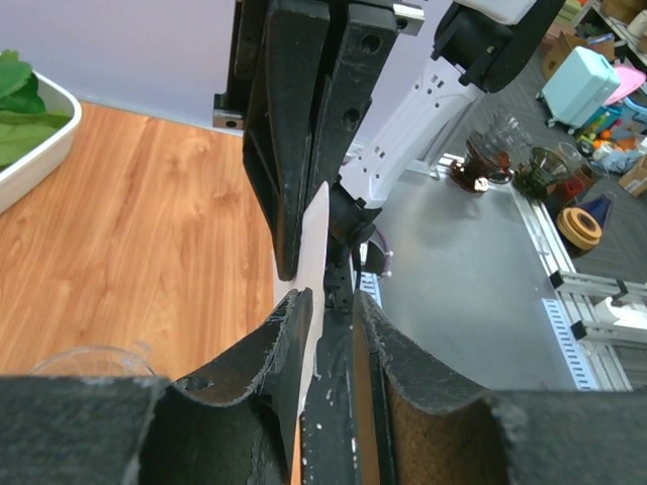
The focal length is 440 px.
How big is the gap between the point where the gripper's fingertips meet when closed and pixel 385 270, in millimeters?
571

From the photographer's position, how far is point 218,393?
67 mm

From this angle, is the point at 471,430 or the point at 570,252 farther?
the point at 570,252

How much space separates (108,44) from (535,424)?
2.849 ft

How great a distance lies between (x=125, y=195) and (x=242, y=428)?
66.9cm

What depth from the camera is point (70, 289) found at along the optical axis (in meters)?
0.534

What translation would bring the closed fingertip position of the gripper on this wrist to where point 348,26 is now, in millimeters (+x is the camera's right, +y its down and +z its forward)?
(8, -101, 18)

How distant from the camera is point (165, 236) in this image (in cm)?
62.4

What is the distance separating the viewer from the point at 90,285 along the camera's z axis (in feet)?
1.791

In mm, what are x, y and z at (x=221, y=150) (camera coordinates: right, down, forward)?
(-177, -162, 769)

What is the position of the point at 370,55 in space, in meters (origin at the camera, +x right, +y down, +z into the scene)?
(0.019, -0.076, 0.177)

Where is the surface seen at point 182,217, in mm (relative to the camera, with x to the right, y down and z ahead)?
(-209, -37, 654)

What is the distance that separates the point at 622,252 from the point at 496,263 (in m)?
2.299

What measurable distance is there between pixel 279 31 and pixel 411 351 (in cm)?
13.1

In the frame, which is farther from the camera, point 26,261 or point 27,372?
point 26,261

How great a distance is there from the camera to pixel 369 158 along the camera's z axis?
557 mm

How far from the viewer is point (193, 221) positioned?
655 millimetres

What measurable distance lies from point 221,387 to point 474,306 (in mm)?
719

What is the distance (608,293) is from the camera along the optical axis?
2.800 feet

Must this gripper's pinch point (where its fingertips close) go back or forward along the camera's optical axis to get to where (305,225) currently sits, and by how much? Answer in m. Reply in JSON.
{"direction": "forward", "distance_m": 0.056}

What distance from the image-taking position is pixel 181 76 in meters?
0.789

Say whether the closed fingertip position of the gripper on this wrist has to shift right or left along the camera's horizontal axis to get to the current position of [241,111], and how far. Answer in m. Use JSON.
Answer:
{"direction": "left", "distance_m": 0.045}

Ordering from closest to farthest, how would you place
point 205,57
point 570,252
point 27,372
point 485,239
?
point 27,372
point 205,57
point 485,239
point 570,252

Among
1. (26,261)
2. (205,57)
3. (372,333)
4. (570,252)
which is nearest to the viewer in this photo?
(372,333)

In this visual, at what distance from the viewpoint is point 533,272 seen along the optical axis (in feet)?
2.750

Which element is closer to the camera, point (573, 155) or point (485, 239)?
point (485, 239)

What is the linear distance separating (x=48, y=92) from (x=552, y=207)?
1111mm
